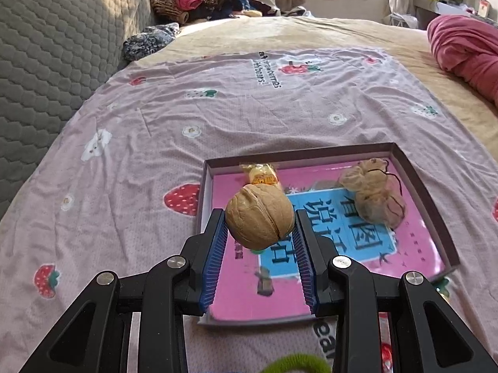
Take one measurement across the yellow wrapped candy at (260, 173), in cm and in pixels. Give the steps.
Physical size ≈ 5.1 cm
Opposite edges: (243, 170), (278, 178)
Apparent size = sqrt((278 - 243)^2 + (178 - 170)^2) = 36 px
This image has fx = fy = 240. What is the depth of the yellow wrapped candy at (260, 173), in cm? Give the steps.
Distance from the camera = focal length * physical size / apparent size = 240 * 5.1 / 36 = 34.0 cm
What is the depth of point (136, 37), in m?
0.94
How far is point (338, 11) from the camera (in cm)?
228.0
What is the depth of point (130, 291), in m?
0.06
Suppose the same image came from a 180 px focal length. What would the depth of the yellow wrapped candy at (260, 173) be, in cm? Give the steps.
Distance from the camera = focal length * physical size / apparent size = 180 * 5.1 / 36 = 25.5 cm
